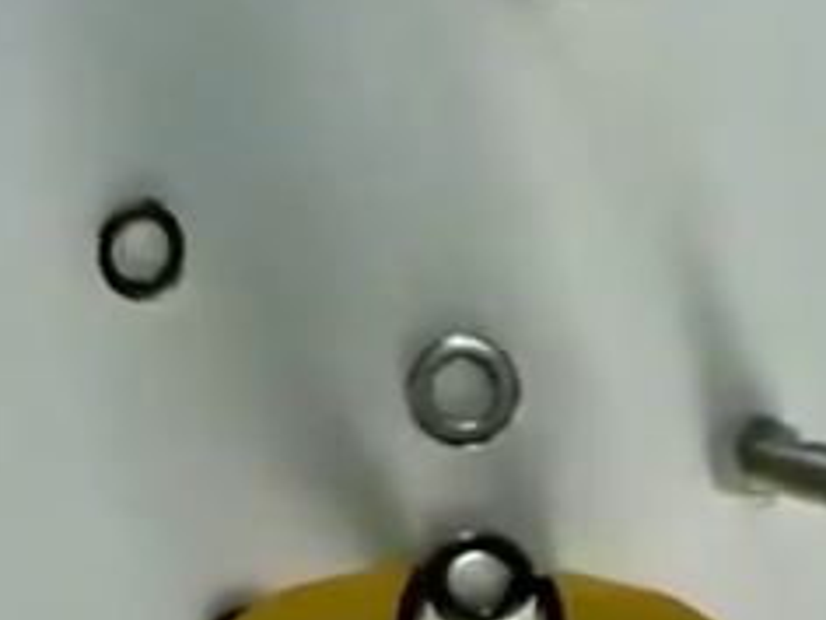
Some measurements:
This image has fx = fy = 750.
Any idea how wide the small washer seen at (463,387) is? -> 1.9 centimetres
